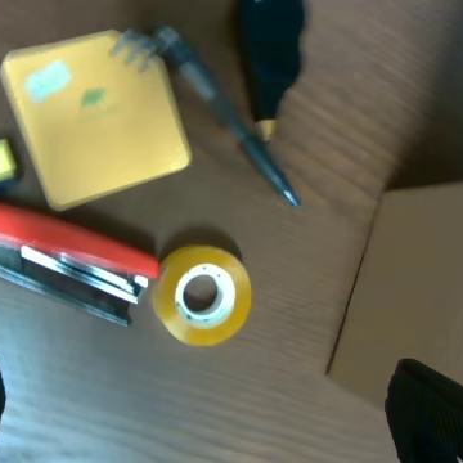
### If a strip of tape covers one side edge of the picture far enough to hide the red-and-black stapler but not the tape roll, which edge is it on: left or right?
left

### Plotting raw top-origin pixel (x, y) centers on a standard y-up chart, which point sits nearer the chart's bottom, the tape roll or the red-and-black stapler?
the red-and-black stapler

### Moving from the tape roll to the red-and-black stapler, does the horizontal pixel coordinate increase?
no

